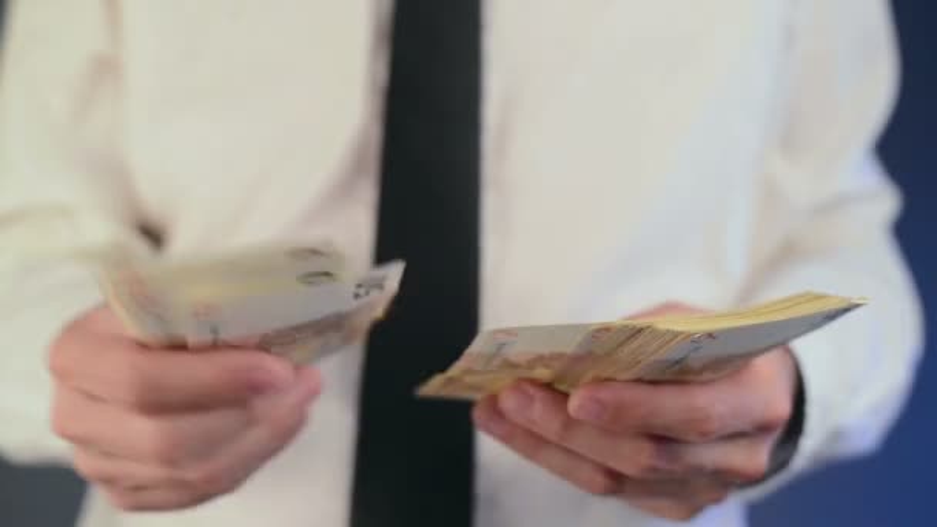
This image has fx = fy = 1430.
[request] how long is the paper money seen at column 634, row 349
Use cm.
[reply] The maximum extent of the paper money seen at column 634, row 349 is roughly 14.5 cm.
